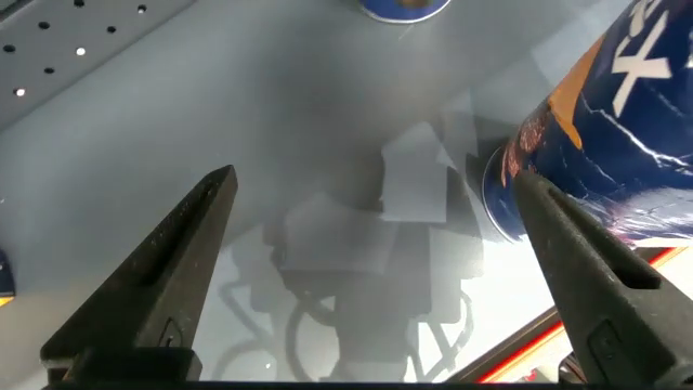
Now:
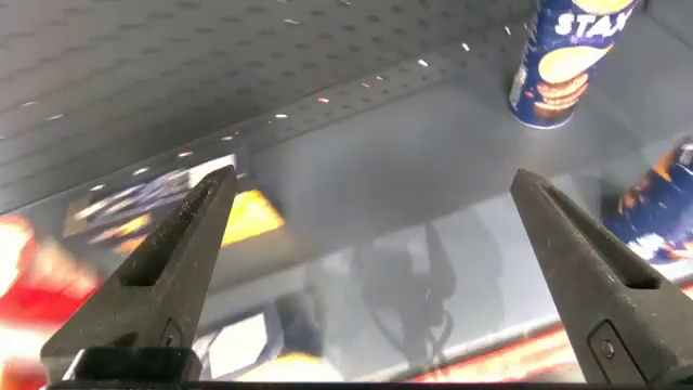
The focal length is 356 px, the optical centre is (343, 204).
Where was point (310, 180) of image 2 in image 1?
[29, 191]
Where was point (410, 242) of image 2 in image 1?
[216, 271]
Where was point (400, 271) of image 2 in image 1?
[204, 332]
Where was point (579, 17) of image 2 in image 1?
out of view
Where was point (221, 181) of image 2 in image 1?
on the gripper
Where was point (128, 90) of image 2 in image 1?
out of view
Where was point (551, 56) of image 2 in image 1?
out of view
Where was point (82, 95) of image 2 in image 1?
out of view
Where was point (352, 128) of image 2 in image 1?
[89, 73]
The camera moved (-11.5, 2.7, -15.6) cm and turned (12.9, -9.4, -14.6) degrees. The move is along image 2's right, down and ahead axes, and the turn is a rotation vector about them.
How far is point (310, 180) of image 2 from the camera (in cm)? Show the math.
Match in image 1: (29, 191)
Lens distortion: small
Without the rotation = (29, 191) rotated by (-12.9, 9.4, 14.6) degrees = (123, 205)
Shift in x = 123 - 310 = -187 px
Pixels from centre = 123 - 343 = -220 px
Depth = (focal length * move right - pixels from centre * move ahead) / shift = (356 * (-11.5) - (-220) * (-15.6)) / (-187) = (-4094 - 3432) / (-187) = -7526 / (-187) = 40.2 cm
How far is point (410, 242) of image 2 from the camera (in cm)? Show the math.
Match in image 1: (216, 271)
Lens distortion: small
Without the rotation = (216, 271) rotated by (-12.9, 9.4, 14.6) degrees = (250, 325)
Shift in x = 250 - 410 = -160 px
Pixels from centre = 250 - 343 = -93 px
Depth = (focal length * move right - pixels from centre * move ahead) / shift = (356 * (-11.5) - (-93) * (-15.6)) / (-160) = (-4094 - 1450.8) / (-160) = -5544.8 / (-160) = 34.7 cm
